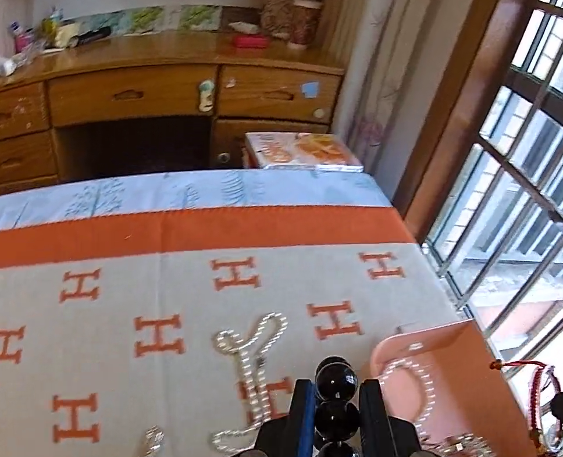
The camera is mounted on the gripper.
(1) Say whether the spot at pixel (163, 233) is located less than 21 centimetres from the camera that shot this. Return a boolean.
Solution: false
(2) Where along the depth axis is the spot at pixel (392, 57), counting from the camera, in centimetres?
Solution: About 87.8 centimetres.
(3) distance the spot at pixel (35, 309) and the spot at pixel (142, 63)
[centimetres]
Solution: I get 74.9 centimetres.
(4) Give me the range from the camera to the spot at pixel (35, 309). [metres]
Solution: About 0.309 metres from the camera.
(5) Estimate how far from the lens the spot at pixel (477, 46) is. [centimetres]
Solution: Around 63.5 centimetres.
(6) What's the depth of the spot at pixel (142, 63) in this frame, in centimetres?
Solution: The spot at pixel (142, 63) sits about 83.6 centimetres away.
